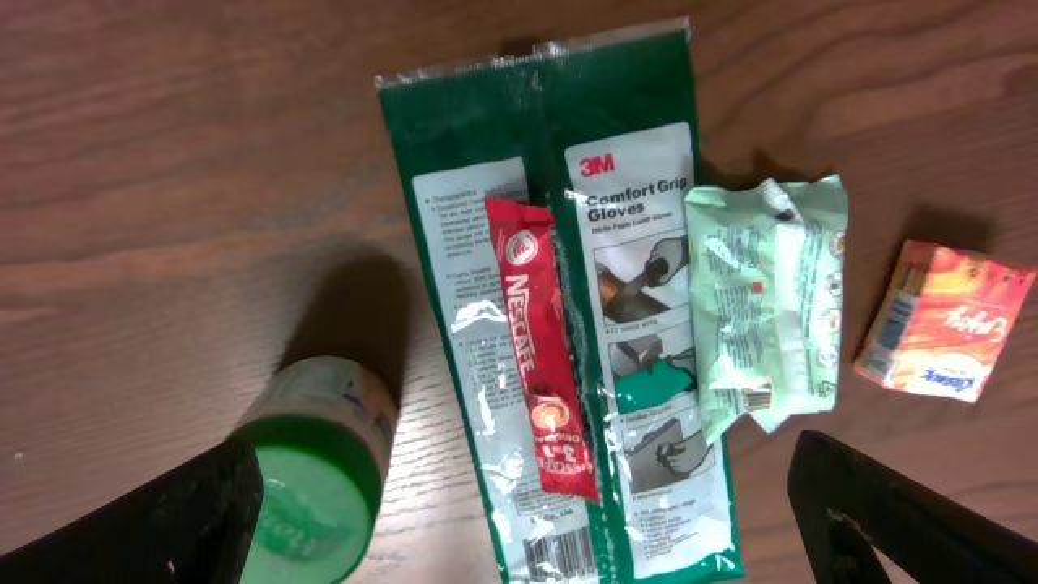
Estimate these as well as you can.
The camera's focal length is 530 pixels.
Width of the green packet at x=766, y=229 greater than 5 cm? Yes
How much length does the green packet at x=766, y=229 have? 11.7 cm
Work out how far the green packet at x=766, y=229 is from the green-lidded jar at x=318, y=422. 20.7 cm
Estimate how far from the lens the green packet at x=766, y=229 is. 23.9 cm
